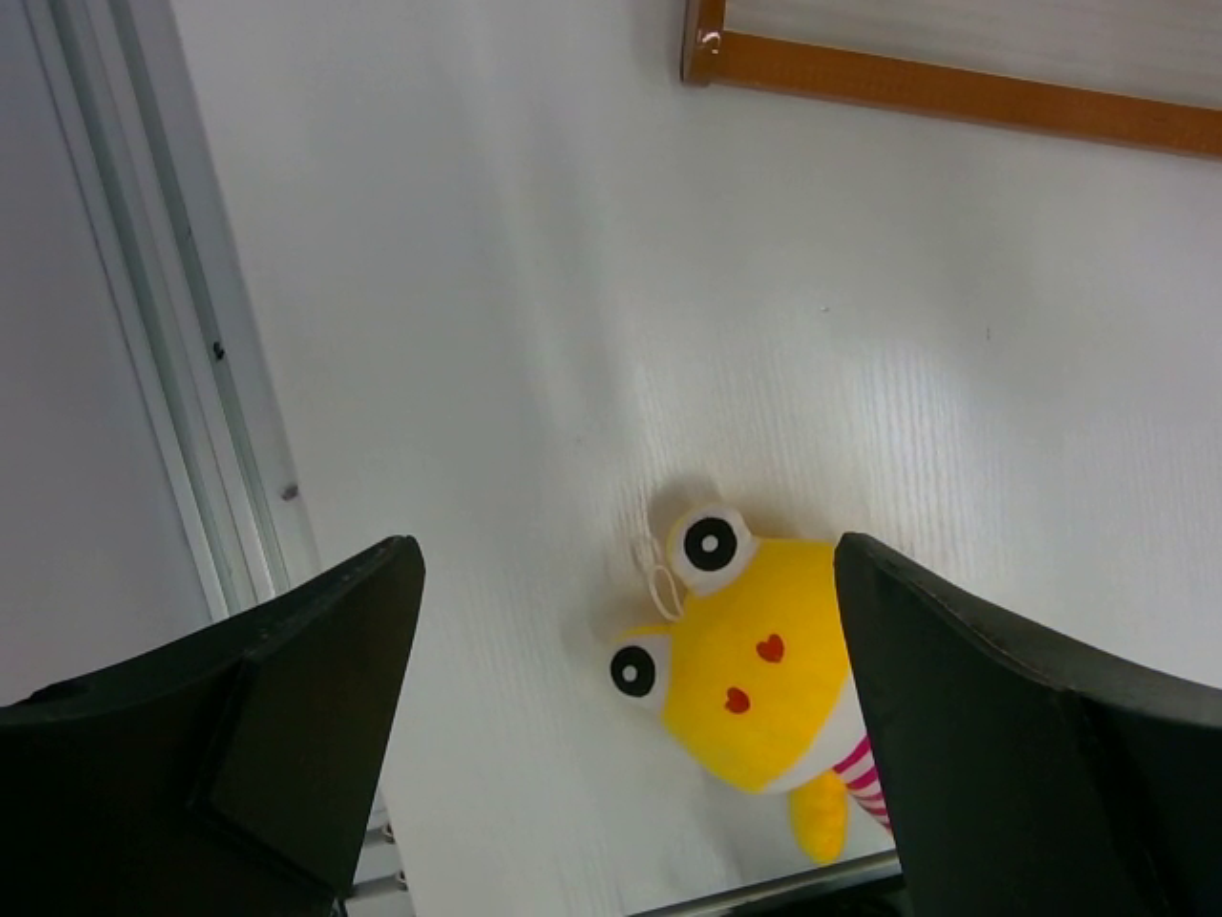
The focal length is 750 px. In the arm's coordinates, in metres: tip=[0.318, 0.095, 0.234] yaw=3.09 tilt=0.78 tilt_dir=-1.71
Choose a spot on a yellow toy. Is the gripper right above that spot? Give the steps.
Yellow toy: pixel (745, 677)
Going straight down, the gripper lands at: (594, 456)
Offset right in the image ≈ 0.058 m
Offset up in the image ≈ -0.085 m
Image right, in the arm's axes = (cos(yaw), sin(yaw)) = (cos(3.09), sin(3.09)) = (-0.999, 0.052)
Image up, in the arm's axes = (-sin(yaw), cos(yaw)) = (-0.052, -0.999)
Move = offset right × image right + offset up × image up = 0.058 × (-0.999, 0.052) + (-0.085) × (-0.052, -0.999) = (-0.054, 0.088) m
New position = tip + move = (0.318, 0.095) + (-0.054, 0.088) = (0.264, 0.183) m
Length of the move = √((-0.054)² + 0.088²) = 0.103 m
Lined up (within 0.02 m)? 0.103 ≥ 0.02, so no
